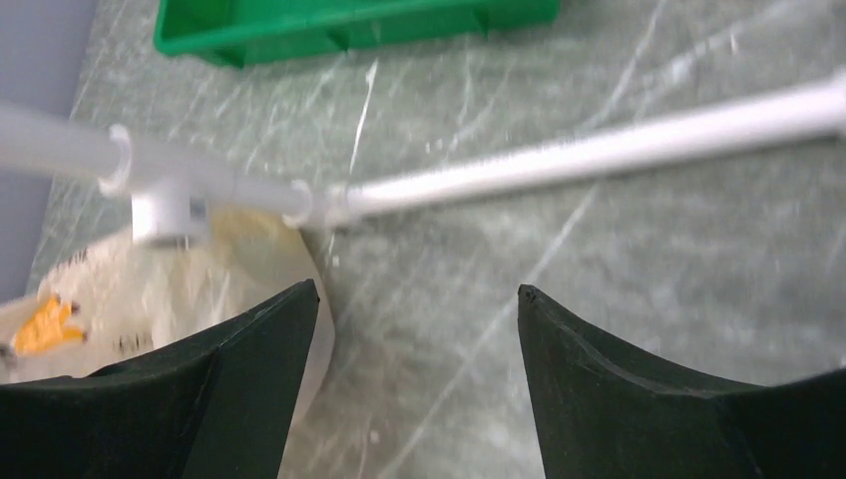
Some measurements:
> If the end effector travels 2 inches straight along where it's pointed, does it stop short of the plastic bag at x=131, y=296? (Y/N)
Y
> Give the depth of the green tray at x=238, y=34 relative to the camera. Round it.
Around 14 inches
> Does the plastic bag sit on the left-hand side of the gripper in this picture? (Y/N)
Y
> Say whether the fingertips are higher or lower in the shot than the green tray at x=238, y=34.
Lower
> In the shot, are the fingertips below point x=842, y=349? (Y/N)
N
